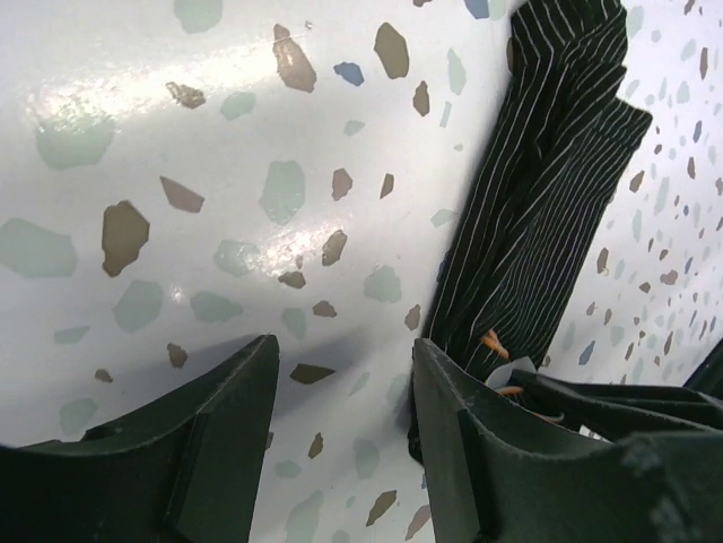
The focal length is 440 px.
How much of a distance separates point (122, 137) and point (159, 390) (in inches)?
2.92

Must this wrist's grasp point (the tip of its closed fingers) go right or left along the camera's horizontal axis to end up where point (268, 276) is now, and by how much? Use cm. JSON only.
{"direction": "left", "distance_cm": 2.5}

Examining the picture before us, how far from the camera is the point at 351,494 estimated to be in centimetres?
18.7

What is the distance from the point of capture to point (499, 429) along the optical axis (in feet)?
0.243

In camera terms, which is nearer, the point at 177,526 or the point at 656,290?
the point at 177,526

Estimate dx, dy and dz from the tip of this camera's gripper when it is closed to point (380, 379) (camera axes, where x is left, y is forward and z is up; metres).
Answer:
(-0.013, 0.036, -0.019)

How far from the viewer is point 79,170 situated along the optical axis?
0.369 ft

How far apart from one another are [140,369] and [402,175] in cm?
11.3

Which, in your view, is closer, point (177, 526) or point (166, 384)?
point (177, 526)

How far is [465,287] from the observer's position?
7.71 inches

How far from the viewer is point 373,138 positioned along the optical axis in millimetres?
161

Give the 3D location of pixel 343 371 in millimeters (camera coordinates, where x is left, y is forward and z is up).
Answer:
(10, 173, -38)

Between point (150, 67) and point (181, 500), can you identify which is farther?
point (150, 67)

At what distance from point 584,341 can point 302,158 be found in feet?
0.725

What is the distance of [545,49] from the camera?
0.626 feet

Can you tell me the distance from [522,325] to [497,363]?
0.028 metres

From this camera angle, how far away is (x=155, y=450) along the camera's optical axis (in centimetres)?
6.2

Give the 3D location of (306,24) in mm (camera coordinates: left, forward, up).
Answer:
(20, 139, 80)

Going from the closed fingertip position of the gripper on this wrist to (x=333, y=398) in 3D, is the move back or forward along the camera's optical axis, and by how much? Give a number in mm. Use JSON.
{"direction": "forward", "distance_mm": 24}

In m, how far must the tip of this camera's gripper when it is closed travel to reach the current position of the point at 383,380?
0.045

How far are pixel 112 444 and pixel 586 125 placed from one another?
224 millimetres

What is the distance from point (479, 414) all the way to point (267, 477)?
10.9 cm

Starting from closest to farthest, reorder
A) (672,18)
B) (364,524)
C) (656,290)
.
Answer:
(364,524) < (672,18) < (656,290)

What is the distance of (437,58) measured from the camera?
171mm

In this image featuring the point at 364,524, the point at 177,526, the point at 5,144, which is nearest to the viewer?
the point at 177,526

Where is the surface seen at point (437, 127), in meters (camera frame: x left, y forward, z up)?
(-0.028, 0.177, 0.059)

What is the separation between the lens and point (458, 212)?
0.630 ft
